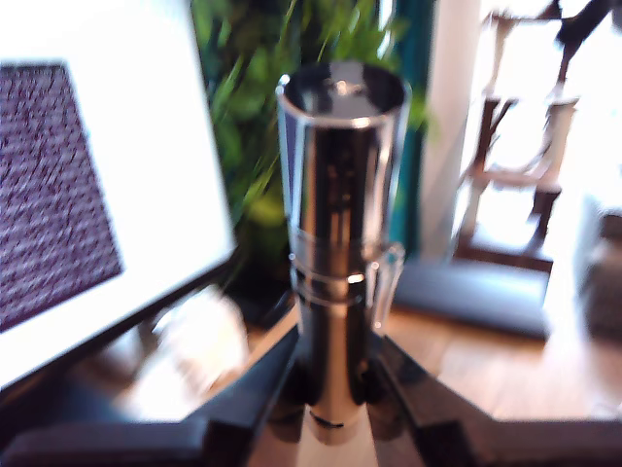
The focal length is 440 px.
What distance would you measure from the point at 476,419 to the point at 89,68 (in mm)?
412

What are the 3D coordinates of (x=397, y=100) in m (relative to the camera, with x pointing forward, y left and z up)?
(0.063, -0.011, 0.020)

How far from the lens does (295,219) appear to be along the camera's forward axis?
2.98 inches

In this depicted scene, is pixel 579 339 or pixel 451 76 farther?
pixel 451 76

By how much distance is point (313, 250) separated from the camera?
0.250 feet

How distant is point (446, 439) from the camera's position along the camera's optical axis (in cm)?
6.2

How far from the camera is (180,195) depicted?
0.47 meters

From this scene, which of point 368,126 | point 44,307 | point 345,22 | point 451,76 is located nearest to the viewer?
point 368,126

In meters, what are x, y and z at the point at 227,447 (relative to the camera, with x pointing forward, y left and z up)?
(0.064, 0.014, -0.030)

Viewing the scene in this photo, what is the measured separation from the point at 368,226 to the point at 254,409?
42 millimetres

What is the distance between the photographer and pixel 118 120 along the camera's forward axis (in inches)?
15.75

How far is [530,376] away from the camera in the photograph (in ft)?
1.72

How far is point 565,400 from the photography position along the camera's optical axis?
19.22 inches

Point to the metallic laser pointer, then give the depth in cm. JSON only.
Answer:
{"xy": [336, 242], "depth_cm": 7.4}

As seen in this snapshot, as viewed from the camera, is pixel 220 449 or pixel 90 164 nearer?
pixel 220 449

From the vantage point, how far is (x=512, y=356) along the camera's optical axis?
555mm

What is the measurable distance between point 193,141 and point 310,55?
0.32 meters

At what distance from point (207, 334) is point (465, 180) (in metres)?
1.96
